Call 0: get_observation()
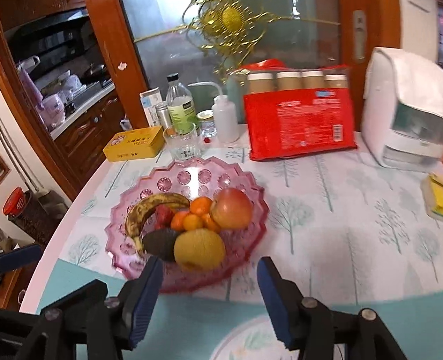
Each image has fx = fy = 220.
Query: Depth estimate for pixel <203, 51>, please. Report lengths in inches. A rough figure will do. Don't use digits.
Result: twenty-two inches
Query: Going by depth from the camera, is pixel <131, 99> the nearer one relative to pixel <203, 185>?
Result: nope
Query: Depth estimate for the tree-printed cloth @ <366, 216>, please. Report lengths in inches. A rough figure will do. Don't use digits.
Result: fourteen inches
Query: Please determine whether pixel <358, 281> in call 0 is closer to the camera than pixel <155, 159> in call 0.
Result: yep
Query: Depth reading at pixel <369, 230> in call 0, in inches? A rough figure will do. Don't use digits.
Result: thirteen inches
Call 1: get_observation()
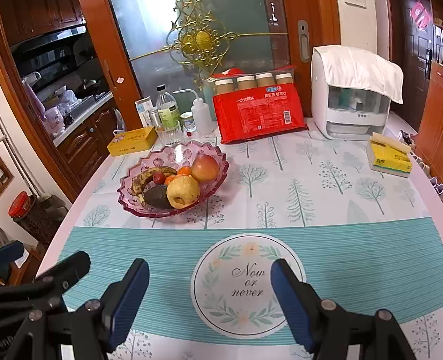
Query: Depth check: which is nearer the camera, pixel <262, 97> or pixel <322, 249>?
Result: pixel <322, 249>
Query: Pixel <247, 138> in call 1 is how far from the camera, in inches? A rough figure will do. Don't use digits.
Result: twenty-six inches
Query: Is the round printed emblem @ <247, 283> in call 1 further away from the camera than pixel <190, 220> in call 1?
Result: nope
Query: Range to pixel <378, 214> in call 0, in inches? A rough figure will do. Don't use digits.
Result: fourteen inches
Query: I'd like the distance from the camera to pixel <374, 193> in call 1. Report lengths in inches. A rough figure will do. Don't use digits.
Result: seventeen inches
